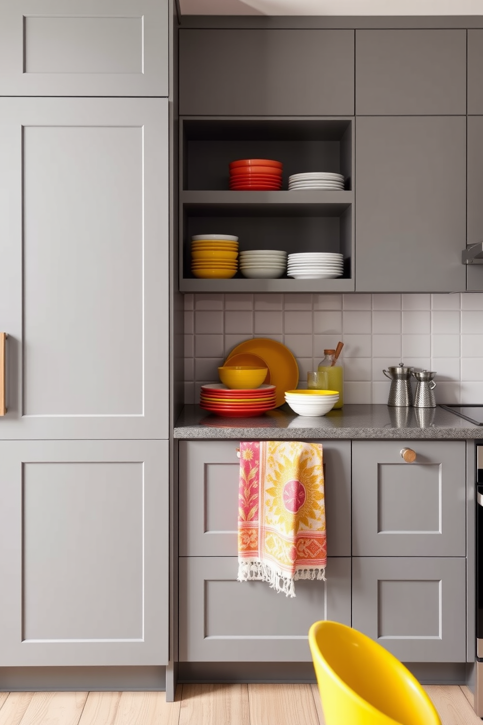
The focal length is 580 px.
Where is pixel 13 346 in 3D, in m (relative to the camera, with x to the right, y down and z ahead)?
(-0.77, -0.05, 1.94)

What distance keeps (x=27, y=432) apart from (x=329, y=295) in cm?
141

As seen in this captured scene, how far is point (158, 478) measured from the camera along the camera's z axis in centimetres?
196

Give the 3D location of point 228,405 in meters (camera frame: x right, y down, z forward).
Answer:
(-0.05, 0.16, 2.19)

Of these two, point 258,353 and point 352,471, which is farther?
point 258,353

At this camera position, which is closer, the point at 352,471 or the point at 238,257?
the point at 352,471

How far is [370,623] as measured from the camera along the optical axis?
200cm

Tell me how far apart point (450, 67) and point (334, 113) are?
473 millimetres

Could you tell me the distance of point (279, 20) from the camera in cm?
223

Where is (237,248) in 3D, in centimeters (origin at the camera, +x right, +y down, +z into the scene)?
(-2, -47, 235)

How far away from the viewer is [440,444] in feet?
6.51

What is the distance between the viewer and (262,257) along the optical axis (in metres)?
2.33

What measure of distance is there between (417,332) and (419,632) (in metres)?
1.25

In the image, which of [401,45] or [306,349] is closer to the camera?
[401,45]

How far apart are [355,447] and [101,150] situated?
4.33 feet

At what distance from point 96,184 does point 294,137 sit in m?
0.99

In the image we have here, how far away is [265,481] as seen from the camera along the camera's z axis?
1938mm

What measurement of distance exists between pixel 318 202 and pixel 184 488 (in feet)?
3.92

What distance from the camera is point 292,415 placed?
231 cm

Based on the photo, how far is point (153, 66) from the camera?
6.27ft

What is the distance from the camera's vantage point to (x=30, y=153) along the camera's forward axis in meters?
1.92
